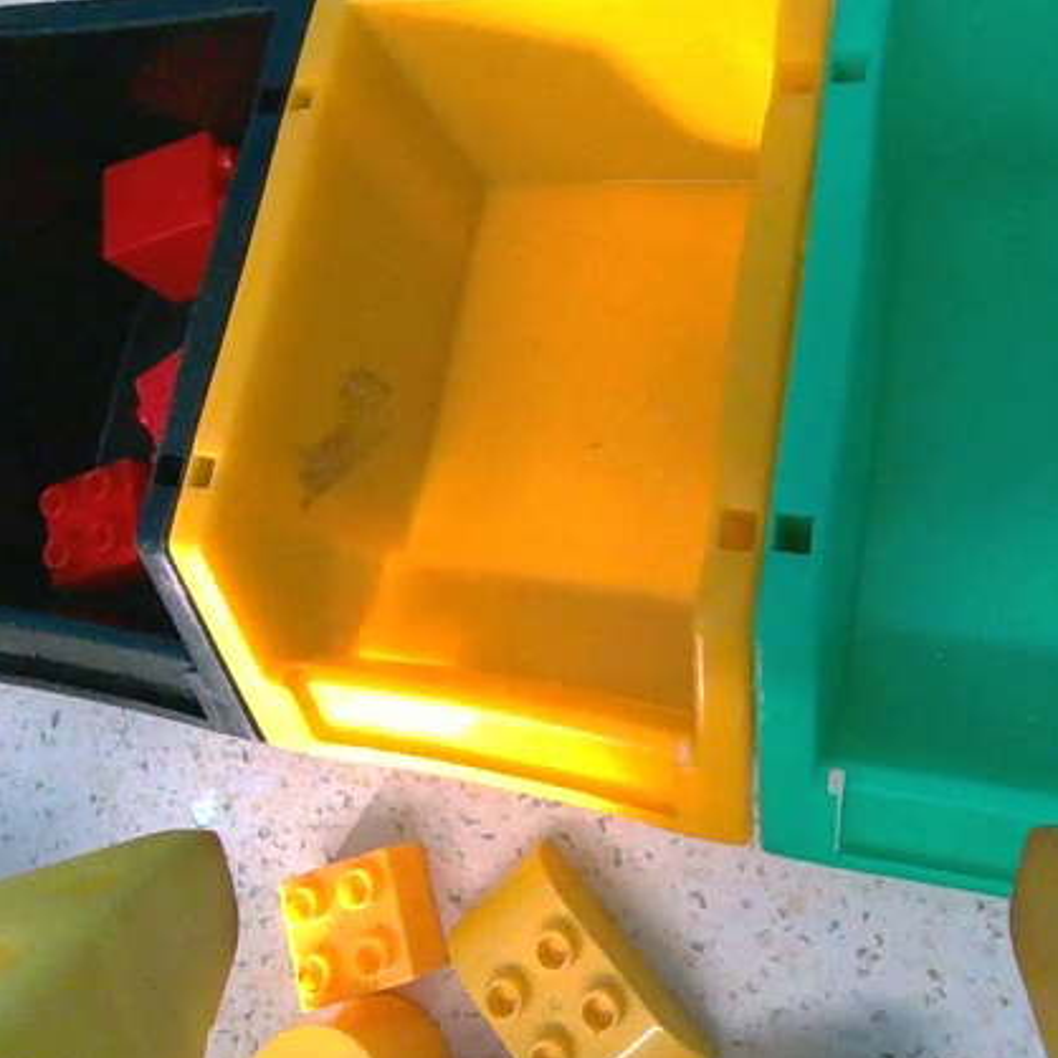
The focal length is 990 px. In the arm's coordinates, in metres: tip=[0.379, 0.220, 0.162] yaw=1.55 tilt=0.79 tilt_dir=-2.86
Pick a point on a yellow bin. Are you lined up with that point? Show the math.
Yellow bin: pixel (469, 515)
Going straight down, the gripper lands at: (785, 842)
Gap right in the image ≈ -0.085 m
Gap up in the image ≈ 0.084 m
Image right, in the arm's axes = (cos(yaw), sin(yaw)) = (cos(1.55), sin(1.55)) = (0.021, 1.000)
Image up, in the arm's axes = (-sin(yaw), cos(yaw)) = (-1.000, 0.021)
Move = gap right * image right + gap up * image up = -0.085 * (0.021, 1.000) + 0.084 * (-1.000, 0.021) = (-0.086, -0.083) m
Target = tip + move = (0.379, 0.220) + (-0.086, -0.083) = (0.293, 0.137) m
Length of the move = sqrt((-0.086)^2 + (-0.083)^2) = 0.120 m
Lined up (within 0.02 m)? 0.120 >= 0.02, so no
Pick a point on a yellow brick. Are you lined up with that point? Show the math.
Yellow brick: pixel (606, 1041)
Going straight down, the gripper lands at: (785, 842)
Gap right in the image ≈ -0.044 m
Gap up in the image ≈ -0.042 m
Image right, in the arm's axes = (cos(yaw), sin(yaw)) = (cos(1.55), sin(1.55)) = (0.021, 1.000)
Image up, in the arm's axes = (-sin(yaw), cos(yaw)) = (-1.000, 0.021)
Move = gap right * image right + gap up * image up = -0.044 * (0.021, 1.000) + (-0.042) * (-1.000, 0.021) = (0.041, -0.045) m
Target = tip + move = (0.379, 0.220) + (0.041, -0.045) = (0.420, 0.175) m
Length of the move = sqrt(0.041^2 + (-0.045)^2) = 0.061 m
Lined up (within 0.02 m)? 0.061 >= 0.02, so no
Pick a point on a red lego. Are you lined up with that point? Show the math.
Red lego: pixel (165, 193)
Going straight down, the gripper lands at: (785, 842)
Gap right in the image ≈ -0.172 m
Gap up in the image ≈ 0.182 m
Image right, in the arm's axes = (cos(yaw), sin(yaw)) = (cos(1.55), sin(1.55)) = (0.021, 1.000)
Image up, in the arm's axes = (-sin(yaw), cos(yaw)) = (-1.000, 0.021)
Move = gap right * image right + gap up * image up = -0.172 * (0.021, 1.000) + 0.182 * (-1.000, 0.021) = (-0.186, -0.168) m
Target = tip + move = (0.379, 0.220) + (-0.186, -0.168) = (0.193, 0.052) m
Length of the move = sqrt((-0.186)^2 + (-0.168)^2) = 0.251 m
Lined up (within 0.02 m)? 0.251 >= 0.02, so no
